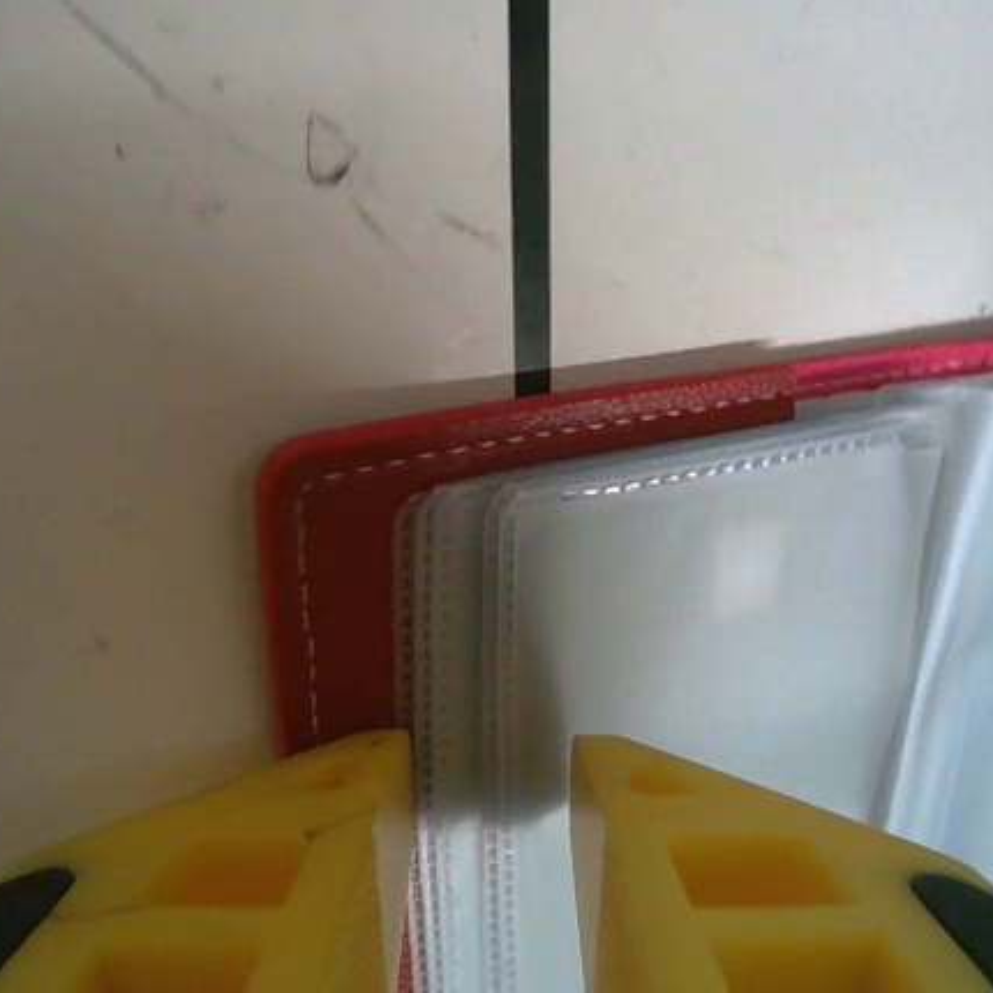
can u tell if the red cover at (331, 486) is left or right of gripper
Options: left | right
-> left
